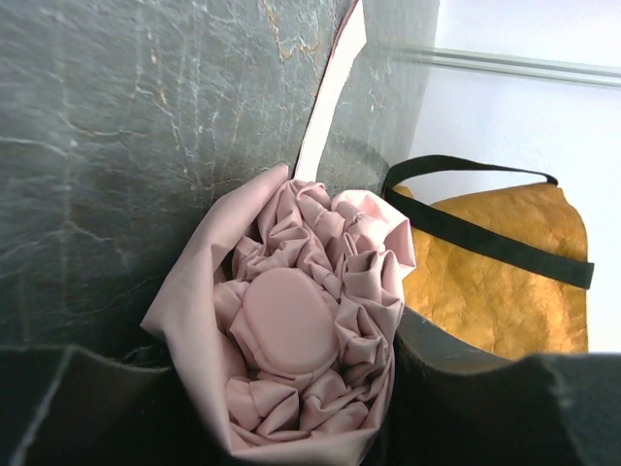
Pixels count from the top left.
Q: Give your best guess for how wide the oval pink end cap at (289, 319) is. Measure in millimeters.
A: Probably around 17 millimeters.
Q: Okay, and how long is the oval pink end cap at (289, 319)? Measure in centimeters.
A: 2.5 centimeters or so.
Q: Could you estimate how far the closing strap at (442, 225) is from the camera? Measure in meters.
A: I'd say 0.453 meters.
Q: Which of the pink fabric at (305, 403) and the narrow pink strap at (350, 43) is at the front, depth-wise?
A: Closer: the pink fabric
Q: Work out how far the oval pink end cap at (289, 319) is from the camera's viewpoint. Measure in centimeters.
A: Close to 8.6 centimeters.
